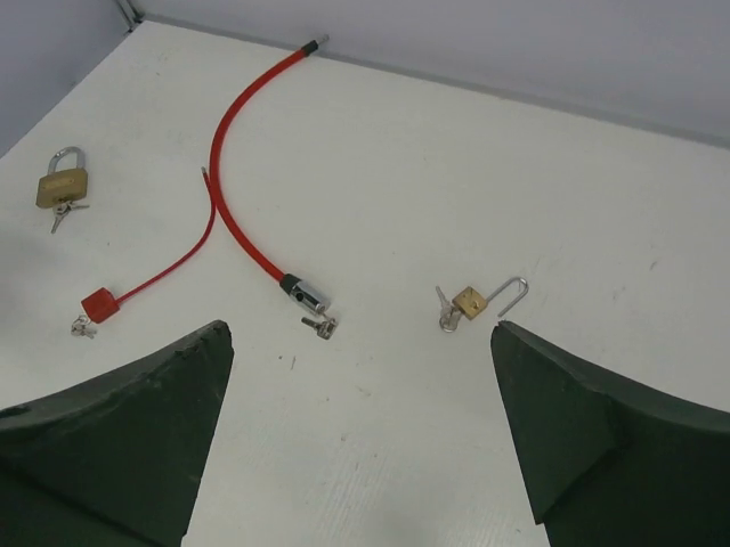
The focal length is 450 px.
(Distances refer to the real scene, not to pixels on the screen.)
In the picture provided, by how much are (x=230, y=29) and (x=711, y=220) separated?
796 mm

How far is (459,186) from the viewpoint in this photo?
22.57 inches

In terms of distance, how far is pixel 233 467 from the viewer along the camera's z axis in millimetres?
443

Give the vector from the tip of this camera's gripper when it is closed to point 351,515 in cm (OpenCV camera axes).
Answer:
(-1.2, 20.5, 26.2)

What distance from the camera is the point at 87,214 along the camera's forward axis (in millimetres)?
623

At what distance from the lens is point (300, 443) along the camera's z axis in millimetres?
447

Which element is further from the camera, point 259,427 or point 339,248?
point 339,248

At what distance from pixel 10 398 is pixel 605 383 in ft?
2.060

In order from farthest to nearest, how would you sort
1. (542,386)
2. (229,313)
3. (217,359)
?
(229,313)
(217,359)
(542,386)

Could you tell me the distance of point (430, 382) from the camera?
1.512 ft

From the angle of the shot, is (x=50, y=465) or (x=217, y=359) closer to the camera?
(x=50, y=465)

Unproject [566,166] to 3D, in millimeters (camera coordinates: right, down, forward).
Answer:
(257, -141, 568)

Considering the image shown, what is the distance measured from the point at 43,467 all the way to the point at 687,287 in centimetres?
57.0

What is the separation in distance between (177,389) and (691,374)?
19.57 inches

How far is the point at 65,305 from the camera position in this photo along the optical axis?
555mm

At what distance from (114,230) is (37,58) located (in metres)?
0.430

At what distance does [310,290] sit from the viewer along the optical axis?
1.647 ft

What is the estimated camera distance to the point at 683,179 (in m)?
0.539

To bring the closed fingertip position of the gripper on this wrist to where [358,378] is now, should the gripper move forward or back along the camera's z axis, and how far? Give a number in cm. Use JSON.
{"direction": "forward", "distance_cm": 32.1}

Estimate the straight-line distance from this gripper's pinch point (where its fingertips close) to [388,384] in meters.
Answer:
0.330

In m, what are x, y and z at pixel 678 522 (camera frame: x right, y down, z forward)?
(0.046, 0.037, 0.065)

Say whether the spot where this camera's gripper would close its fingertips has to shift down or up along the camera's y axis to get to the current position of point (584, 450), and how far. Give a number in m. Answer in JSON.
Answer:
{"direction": "down", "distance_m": 0.017}

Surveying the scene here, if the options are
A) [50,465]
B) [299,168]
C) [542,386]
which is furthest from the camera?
[299,168]

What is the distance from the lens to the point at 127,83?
75.4 cm

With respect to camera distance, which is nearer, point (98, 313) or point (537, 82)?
point (98, 313)

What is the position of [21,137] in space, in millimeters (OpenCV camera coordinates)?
(-608, -245, 773)

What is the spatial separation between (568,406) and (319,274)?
453mm
